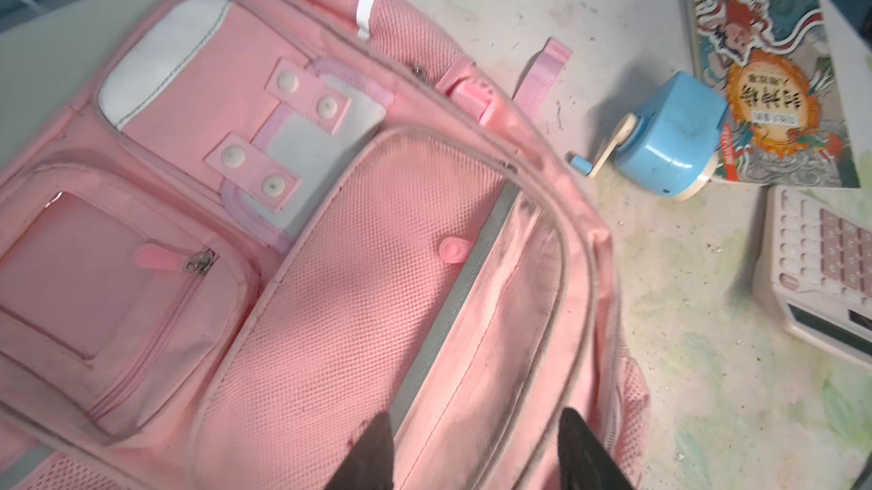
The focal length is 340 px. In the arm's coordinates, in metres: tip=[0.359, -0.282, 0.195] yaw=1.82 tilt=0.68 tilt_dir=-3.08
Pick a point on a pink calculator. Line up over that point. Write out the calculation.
Pink calculator: at (831, 273)
Spot straight below the gripper: (442, 359)
Offset right in the picture ≈ 0.359 m
Offset up in the picture ≈ 0.051 m
Picture right, in the arm's axes = (cos(yaw), sin(yaw)) = (cos(1.82), sin(1.82)) = (-0.247, 0.969)
Picture up, in the arm's axes = (-sin(yaw), cos(yaw)) = (-0.969, -0.247)
Move = offset right · picture right + offset up · picture up = 0.359 · (-0.247, 0.969) + 0.051 · (-0.969, -0.247) = (-0.138, 0.335) m
Target = tip + move = (0.359, -0.282) + (-0.138, 0.335) = (0.221, 0.053) m
Distance to move = √((-0.138)² + 0.335²) = 0.362 m
Lined up before moving (within 0.02 m)? 0.362 ≥ 0.02, so no
